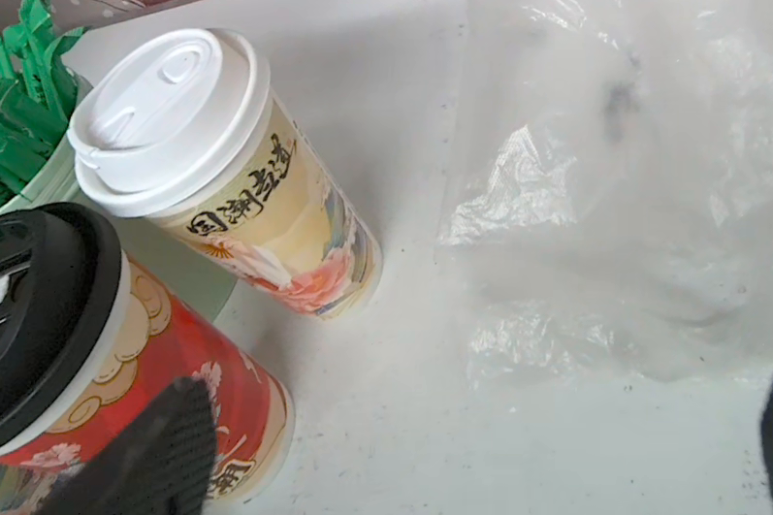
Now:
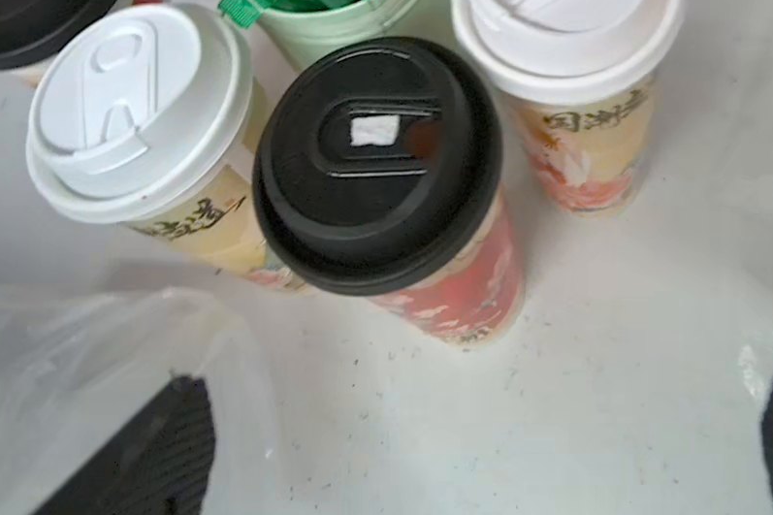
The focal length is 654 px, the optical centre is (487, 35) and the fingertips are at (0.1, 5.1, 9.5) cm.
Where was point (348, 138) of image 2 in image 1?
out of view
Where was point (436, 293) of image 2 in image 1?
[103, 429]
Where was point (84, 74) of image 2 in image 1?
out of view
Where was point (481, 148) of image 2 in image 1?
[92, 269]
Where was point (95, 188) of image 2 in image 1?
out of view
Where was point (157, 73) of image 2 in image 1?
out of view
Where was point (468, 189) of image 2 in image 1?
[80, 309]
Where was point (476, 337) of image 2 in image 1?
[237, 478]
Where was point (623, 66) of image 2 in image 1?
[209, 152]
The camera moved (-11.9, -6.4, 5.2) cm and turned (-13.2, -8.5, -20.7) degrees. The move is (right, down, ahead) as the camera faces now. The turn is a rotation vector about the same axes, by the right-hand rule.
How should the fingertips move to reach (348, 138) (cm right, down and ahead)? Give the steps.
In image 1: out of view, so can't triangulate
Depth ≈ 22.4 cm
Right of the camera ≈ -4.8 cm
Down from the camera ≈ 3.3 cm
Offset = (right, down, depth) - fingertips = (-4.8, 3.3, 22.4) - (0.1, 5.1, 9.5) = (-4.9, -1.8, 12.9) cm
Between the fingers? no
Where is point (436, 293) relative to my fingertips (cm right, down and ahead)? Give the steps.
In image 1: (103, 429)
Lens distortion: small
With the camera's turn undone = (103, 429) rotated by (13.2, 8.5, 20.7) degrees = (175, 111)
Shift in x = 175 - 436 = -261 px
Pixels from centre = 175 - 487 = -312 px
Depth = (focal length * move right - pixels from centre * move ahead) / shift = (654 * (-11.9) - (-312) * 5.2) / (-261) = (-7782.6 - (-1622.4)) / (-261) = -6160.2 / (-261) = 23.6 cm
Right of the camera ≈ -1.8 cm
Down from the camera ≈ 8.7 cm
Offset = (right, down, depth) - fingertips = (-1.8, 8.7, 23.6) - (0.1, 5.1, 9.5) = (-1.9, 3.6, 14.1) cm
Between the fingers? no
